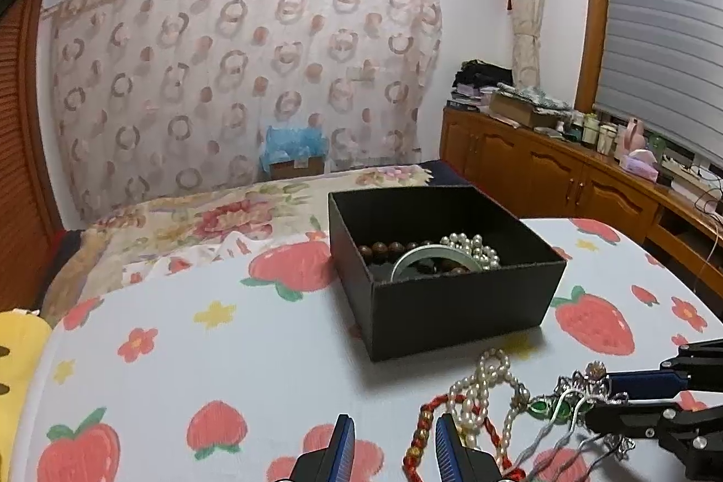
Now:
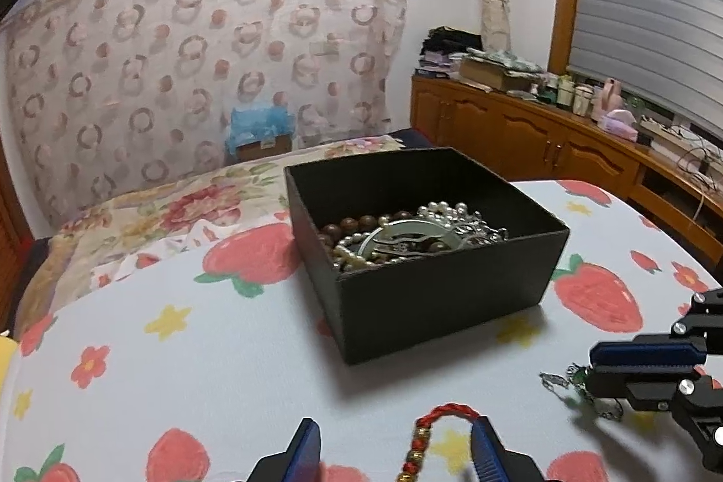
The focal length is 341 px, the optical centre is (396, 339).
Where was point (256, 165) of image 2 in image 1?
[289, 184]
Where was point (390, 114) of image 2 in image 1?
[421, 144]
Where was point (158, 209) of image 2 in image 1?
[192, 217]
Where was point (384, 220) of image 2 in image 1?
[412, 246]
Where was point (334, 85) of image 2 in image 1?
[368, 112]
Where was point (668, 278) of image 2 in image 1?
[666, 311]
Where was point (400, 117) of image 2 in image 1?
[430, 148]
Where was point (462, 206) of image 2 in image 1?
[478, 238]
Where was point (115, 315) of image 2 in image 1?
[163, 304]
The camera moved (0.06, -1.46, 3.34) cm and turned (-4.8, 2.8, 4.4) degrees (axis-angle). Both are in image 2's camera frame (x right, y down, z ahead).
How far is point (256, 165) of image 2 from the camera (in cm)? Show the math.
Match in image 1: (289, 184)
Lens distortion: too large to triangulate
Depth ≈ 101.9 cm
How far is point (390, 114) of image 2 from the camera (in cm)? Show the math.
Match in image 1: (421, 144)
Lens distortion: too large to triangulate
Depth ≈ 185.4 cm
